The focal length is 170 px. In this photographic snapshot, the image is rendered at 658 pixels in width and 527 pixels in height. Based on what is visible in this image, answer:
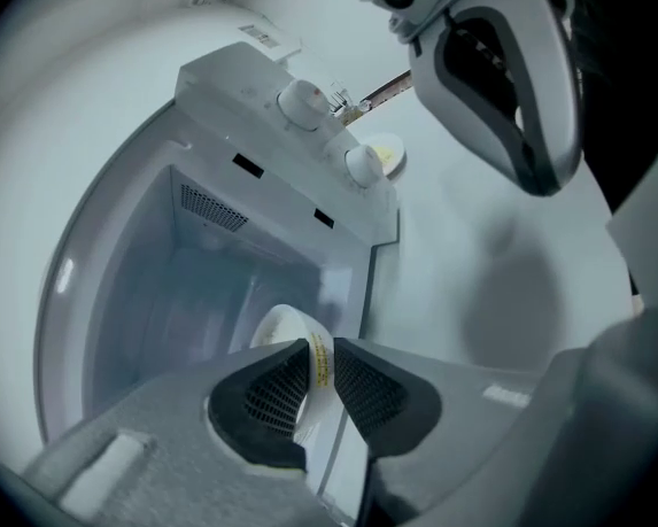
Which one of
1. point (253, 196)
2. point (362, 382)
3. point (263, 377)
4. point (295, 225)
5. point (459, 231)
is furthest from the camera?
point (459, 231)

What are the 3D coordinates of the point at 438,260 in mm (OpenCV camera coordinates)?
(118, -3, 171)

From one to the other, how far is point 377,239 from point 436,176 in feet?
0.407

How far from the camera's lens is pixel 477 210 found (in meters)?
0.149

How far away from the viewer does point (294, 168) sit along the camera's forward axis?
12.1 centimetres

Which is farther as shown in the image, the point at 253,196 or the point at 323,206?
the point at 323,206

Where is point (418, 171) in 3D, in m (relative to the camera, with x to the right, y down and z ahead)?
(0.133, -0.134, 0.220)

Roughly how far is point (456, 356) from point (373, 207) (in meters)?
0.171

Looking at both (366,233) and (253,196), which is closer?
(253,196)

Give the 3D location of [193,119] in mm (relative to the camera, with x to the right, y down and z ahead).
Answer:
(-84, -89, 70)

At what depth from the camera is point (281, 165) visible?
4.53 inches

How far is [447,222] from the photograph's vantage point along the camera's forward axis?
0.173 meters

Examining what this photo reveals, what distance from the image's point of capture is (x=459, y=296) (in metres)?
0.144

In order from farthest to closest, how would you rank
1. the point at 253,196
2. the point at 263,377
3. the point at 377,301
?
the point at 377,301, the point at 253,196, the point at 263,377

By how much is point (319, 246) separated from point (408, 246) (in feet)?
0.384

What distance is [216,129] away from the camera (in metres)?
0.081

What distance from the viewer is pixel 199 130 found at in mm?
75

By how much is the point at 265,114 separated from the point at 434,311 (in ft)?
0.748

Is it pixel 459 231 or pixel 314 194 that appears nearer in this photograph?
pixel 314 194

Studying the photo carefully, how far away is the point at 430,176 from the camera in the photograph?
203 millimetres

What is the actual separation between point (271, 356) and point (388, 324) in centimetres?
14.8

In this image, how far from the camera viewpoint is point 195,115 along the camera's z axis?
70mm

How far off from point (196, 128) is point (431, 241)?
23.5 cm
